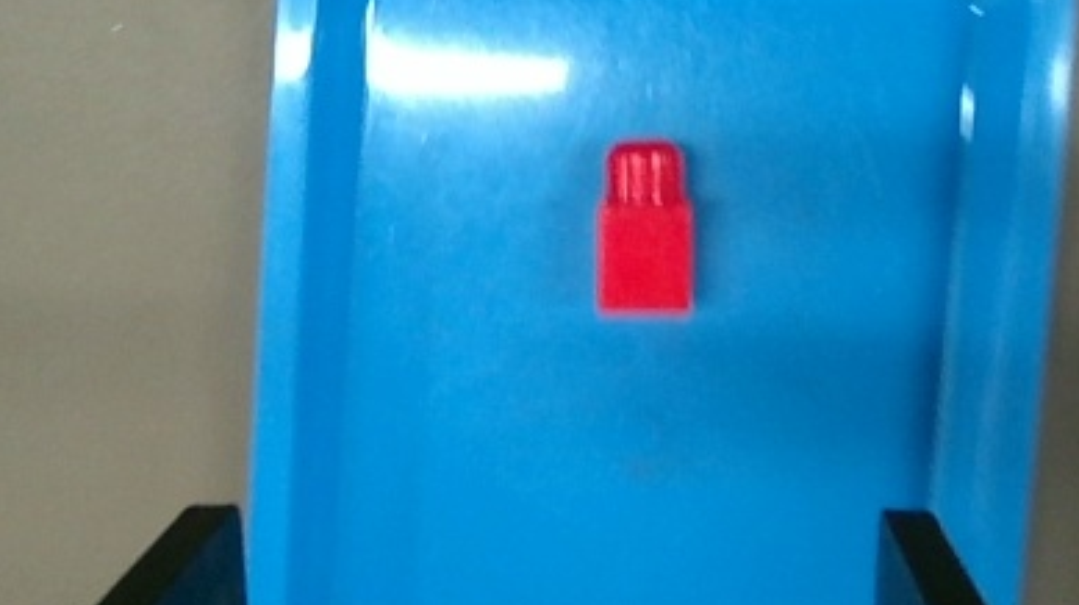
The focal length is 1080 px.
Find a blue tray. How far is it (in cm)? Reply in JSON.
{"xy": [567, 537], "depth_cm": 39.6}
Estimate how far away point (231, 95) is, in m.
0.391
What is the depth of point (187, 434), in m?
0.399
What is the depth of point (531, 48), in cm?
38.7
